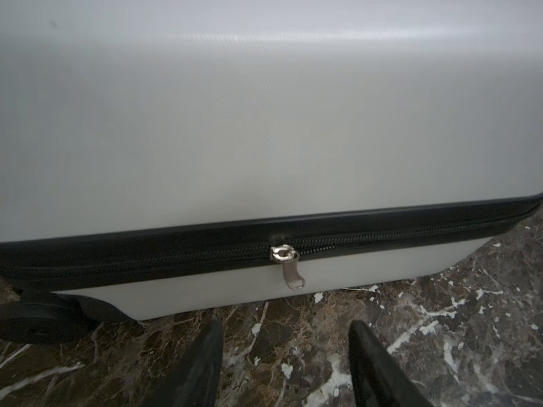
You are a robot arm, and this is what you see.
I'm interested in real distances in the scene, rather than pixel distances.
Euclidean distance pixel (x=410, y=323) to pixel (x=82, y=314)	27 cm.
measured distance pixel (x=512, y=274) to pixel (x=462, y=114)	25 cm.
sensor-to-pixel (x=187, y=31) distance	6 cm.
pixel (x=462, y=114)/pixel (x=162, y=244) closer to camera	Pixel (x=462, y=114).
